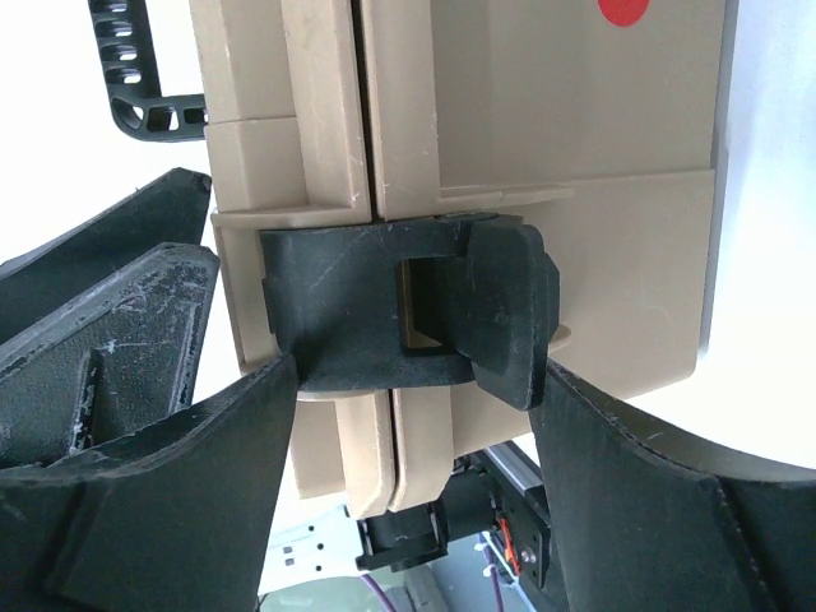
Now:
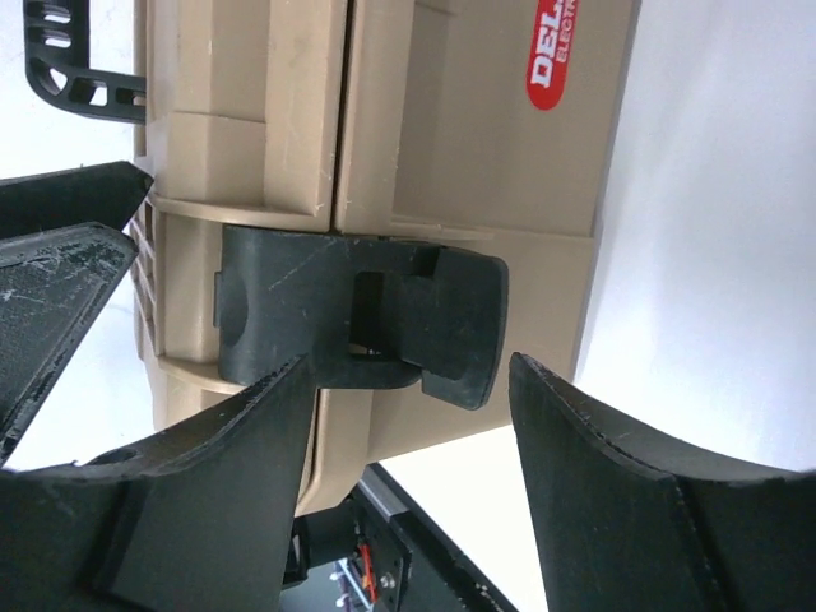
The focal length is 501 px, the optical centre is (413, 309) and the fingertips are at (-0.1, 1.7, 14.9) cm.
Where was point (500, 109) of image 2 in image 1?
[567, 38]
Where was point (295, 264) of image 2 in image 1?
[329, 262]
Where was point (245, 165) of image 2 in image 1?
[283, 164]
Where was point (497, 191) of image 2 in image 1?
[577, 137]
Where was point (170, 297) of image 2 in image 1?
[238, 308]
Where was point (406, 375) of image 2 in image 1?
[467, 369]
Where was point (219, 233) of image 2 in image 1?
[259, 241]
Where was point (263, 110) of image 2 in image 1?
[291, 103]
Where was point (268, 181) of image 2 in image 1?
[308, 177]
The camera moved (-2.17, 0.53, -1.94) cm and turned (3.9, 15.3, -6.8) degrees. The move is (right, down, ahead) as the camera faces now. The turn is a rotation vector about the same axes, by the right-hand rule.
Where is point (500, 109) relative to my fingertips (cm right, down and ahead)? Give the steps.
In image 1: (567, 38)
Lens distortion: small
Without the rotation = (567, 38) rotated by (-3.9, -15.3, 6.8) degrees = (452, 103)
Parallax in x = 452 - 500 = -48 px
Pixels from centre = 452 - 413 = 39 px
Depth = (focal length × move right - pixels from centre × move ahead) / parallax = (501 × (-2.17) - 39 × (-1.94)) / (-48) = (-1087.17 - (-75.66)) / (-48) = -1011.51 / (-48) = 21.1 cm
Right of the camera = (x - centre x) × depth / focal length = (500 - 413) × 21.1 / 501 = 3.7 cm
Down from the camera = (y - centre y) × depth / focal length = (109 - 309) × 21.1 / 501 = -8.4 cm
From the fingertips = (right, down, depth) - fingertips = (3.7, -8.4, 21.1) - (-0.1, 1.7, 14.9) = (3.8, -10.1, 6.2) cm
Between the fingers? no
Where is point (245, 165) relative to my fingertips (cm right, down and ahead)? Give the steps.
In image 1: (283, 164)
Lens distortion: small
Without the rotation = (283, 164) rotated by (-3.9, -15.3, 6.8) degrees = (149, 163)
Parallax in x = 149 - 245 = -96 px
Pixels from centre = 149 - 413 = -264 px
Depth = (focal length × move right - pixels from centre × move ahead) / parallax = (501 × (-2.17) - (-264) × (-1.94)) / (-96) = (-1087.17 - 512.16) / (-96) = -1599.33 / (-96) = 16.7 cm
Right of the camera = (x - centre x) × depth / focal length = (245 - 413) × 16.7 / 501 = -5.6 cm
Down from the camera = (y - centre y) × depth / focal length = (165 - 309) × 16.7 / 501 = -4.8 cm
From the fingertips = (right, down, depth) - fingertips = (-5.6, -4.8, 16.7) - (-0.1, 1.7, 14.9) = (-5.5, -6.5, 1.8) cm
Between the fingers? no
